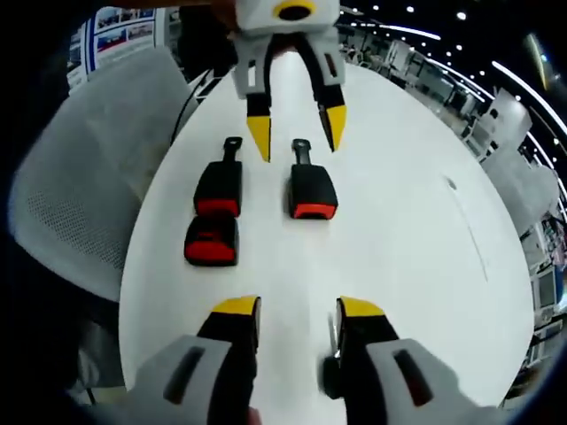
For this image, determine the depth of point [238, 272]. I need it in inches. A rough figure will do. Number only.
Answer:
7
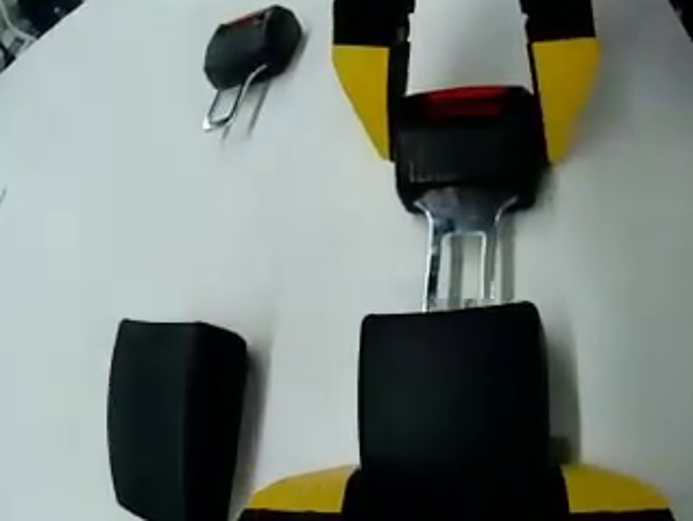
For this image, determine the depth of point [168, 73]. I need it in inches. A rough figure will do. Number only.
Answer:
12
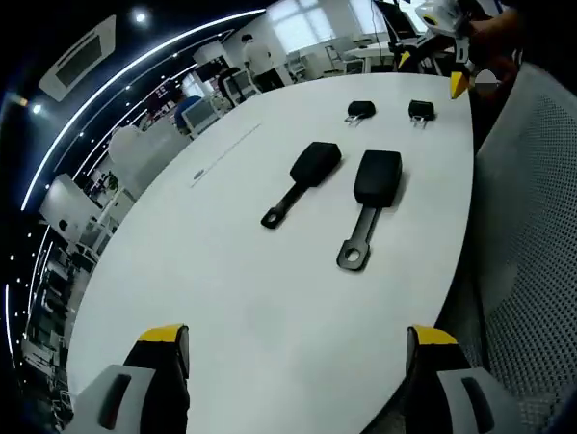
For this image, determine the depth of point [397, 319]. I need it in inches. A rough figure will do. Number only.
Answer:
5
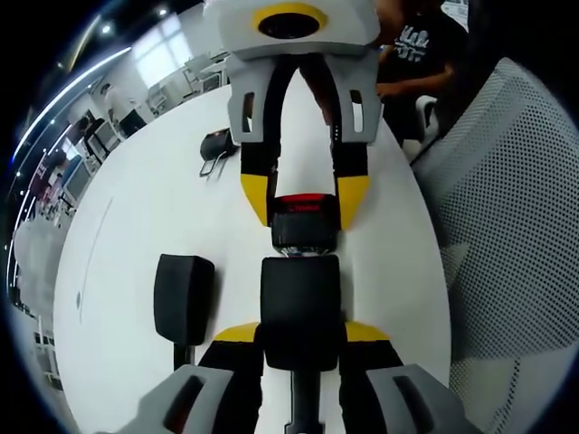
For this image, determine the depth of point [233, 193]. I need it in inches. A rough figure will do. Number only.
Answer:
8
